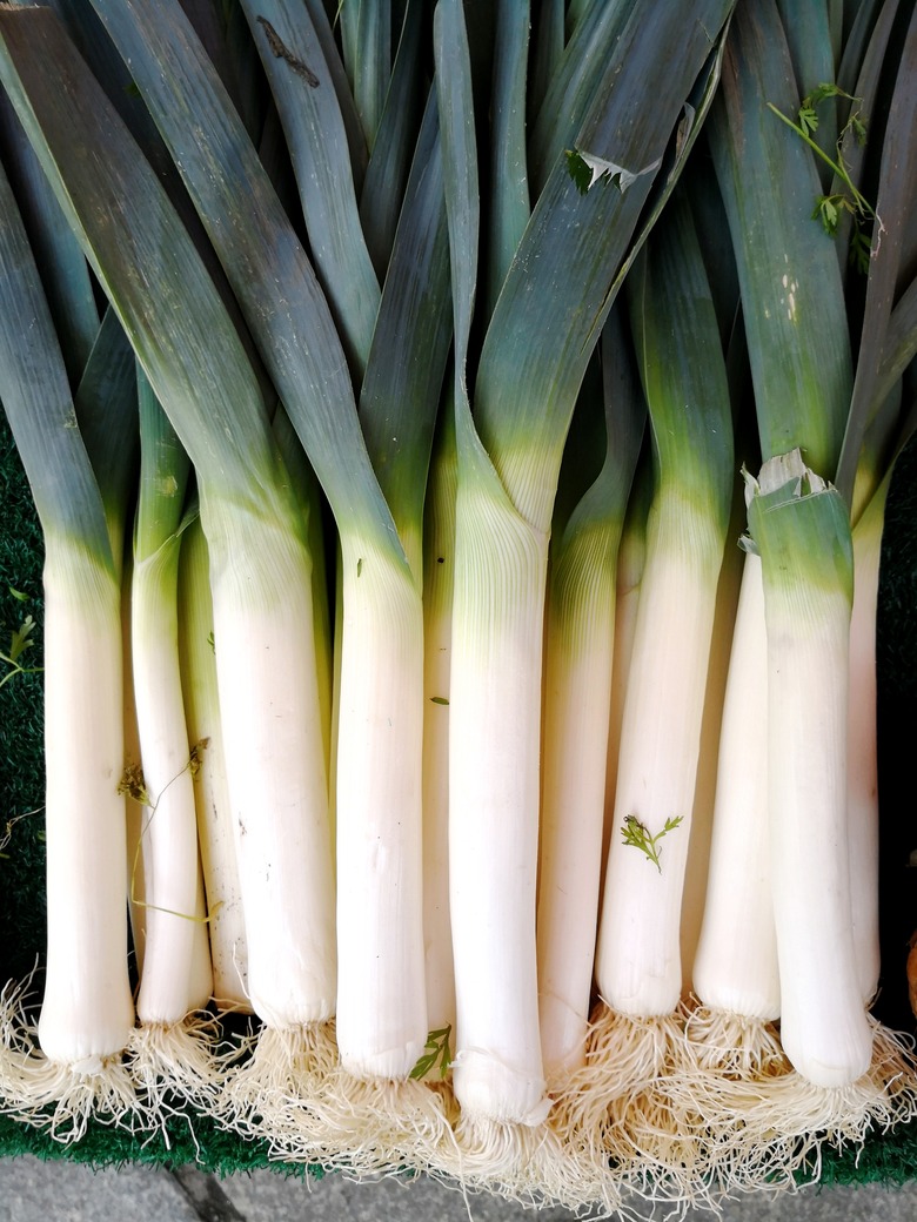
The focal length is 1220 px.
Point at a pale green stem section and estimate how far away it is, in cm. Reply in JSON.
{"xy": [497, 804], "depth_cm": 46.9}
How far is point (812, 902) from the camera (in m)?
0.469
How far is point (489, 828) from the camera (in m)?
0.470
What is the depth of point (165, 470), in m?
0.506
